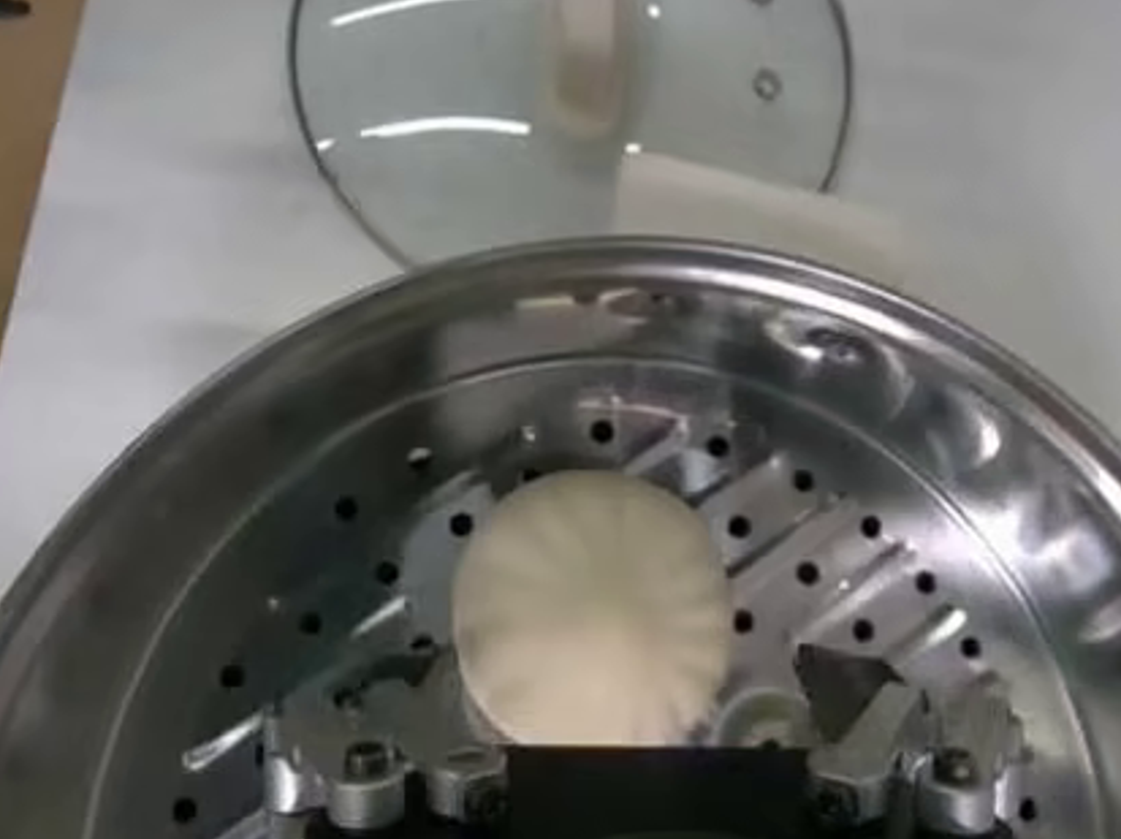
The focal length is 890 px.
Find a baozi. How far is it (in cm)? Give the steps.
Pixel: (584, 609)
Edges: (451, 608), (731, 608)
Apparent size = 731 - 451 = 280 px
Real size ≈ 7.0 cm
Distance from the camera = focal length * real size / apparent size = 890 * 7.0 / 280 = 22.2 cm
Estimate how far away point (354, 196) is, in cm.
42.3
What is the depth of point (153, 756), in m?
0.238
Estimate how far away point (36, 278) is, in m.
0.408
